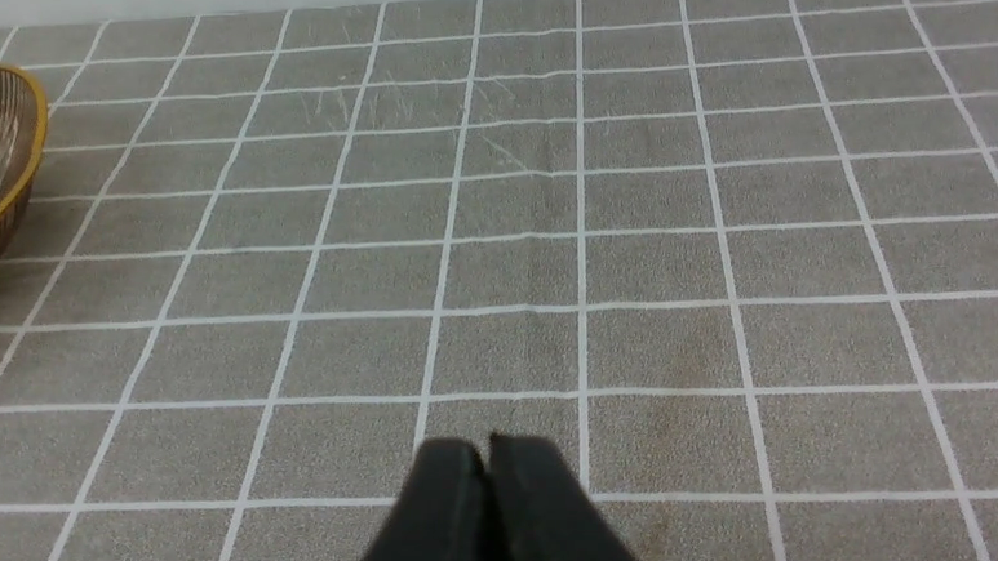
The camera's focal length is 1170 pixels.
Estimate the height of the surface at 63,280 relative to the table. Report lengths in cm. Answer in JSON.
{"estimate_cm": 0.0}

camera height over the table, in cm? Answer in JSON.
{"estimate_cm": 25.0}

